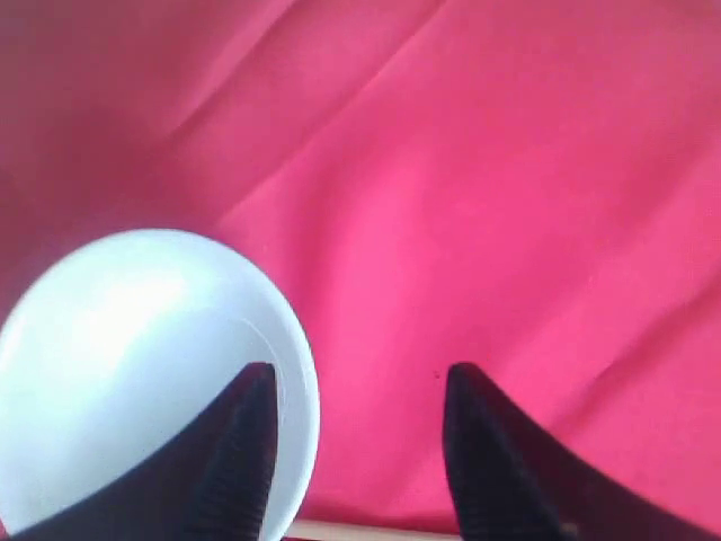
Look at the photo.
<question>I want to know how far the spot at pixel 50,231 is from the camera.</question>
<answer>27.3 cm</answer>
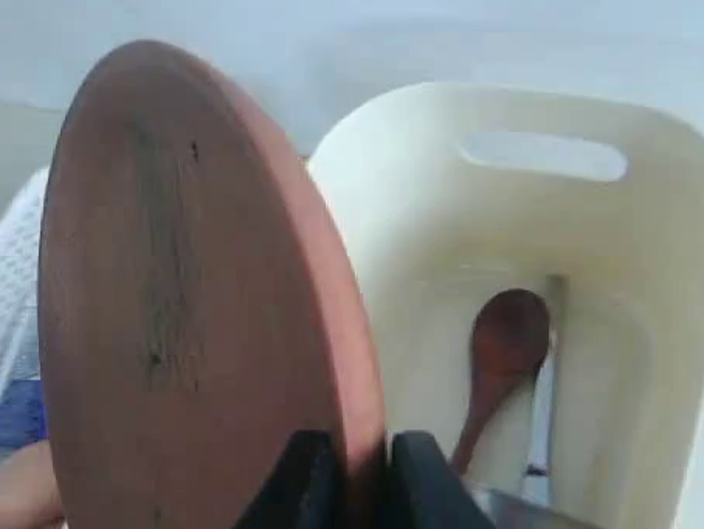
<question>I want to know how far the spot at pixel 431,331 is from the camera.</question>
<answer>43.4 cm</answer>
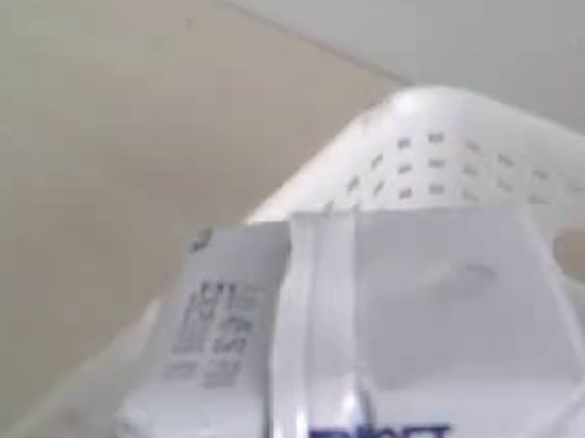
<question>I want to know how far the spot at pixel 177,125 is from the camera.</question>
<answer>41.6 cm</answer>
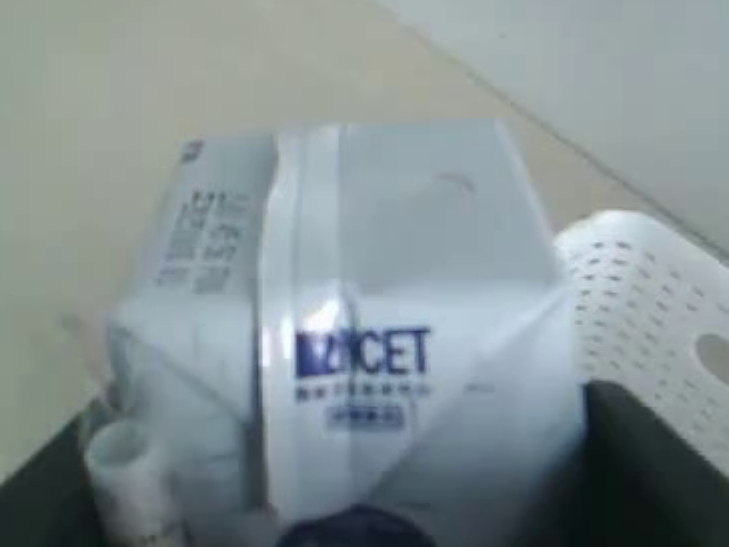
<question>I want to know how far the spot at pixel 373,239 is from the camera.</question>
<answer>9.4 cm</answer>
